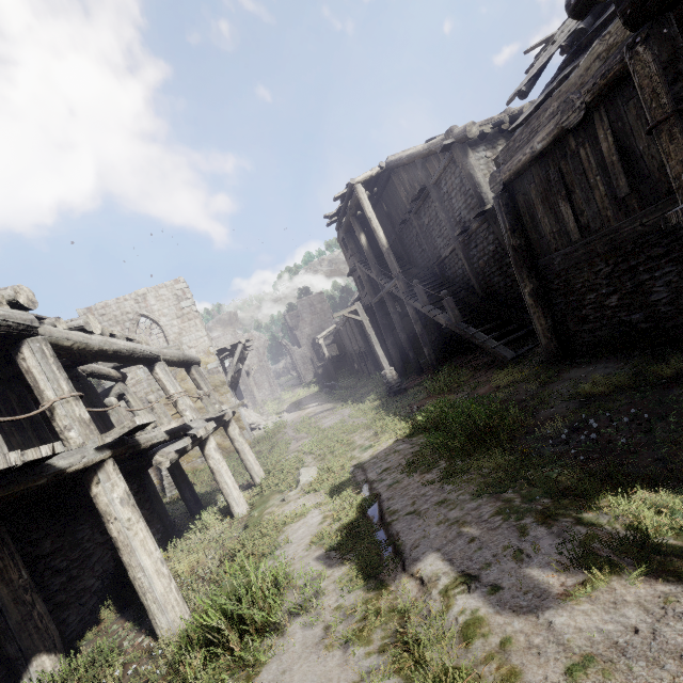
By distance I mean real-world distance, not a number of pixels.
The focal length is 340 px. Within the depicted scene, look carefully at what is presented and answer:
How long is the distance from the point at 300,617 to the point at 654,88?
641 centimetres

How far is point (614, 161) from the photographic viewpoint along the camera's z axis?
6051mm

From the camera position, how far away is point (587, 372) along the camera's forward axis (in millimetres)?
7133

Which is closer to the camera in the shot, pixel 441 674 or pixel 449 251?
pixel 441 674

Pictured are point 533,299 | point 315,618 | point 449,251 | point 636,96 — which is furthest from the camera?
point 449,251

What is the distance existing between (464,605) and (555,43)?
10893 millimetres

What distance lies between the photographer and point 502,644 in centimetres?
225

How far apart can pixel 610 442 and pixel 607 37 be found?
641 centimetres

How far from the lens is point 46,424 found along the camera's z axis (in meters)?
9.20

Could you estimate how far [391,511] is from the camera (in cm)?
489

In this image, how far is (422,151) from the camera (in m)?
14.7

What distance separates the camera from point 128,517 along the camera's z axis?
4.79 meters

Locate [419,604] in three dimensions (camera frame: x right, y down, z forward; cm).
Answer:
(68, 227, 295)

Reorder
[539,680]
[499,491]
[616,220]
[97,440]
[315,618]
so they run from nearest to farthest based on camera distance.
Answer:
[539,680] < [315,618] < [499,491] < [97,440] < [616,220]

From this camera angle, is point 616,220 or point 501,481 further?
point 616,220

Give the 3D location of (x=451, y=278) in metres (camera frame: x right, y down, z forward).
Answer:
(5.28, -3.03, 16.31)

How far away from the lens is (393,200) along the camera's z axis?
61.7 feet

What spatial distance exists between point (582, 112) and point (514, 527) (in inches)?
283

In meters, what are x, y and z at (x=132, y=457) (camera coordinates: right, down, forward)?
(-4.55, 2.52, 7.45)

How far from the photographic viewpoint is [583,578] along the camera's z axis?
95.0 inches

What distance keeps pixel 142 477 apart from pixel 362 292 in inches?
665

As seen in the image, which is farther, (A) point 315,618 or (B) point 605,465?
(B) point 605,465

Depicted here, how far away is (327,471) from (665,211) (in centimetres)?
825
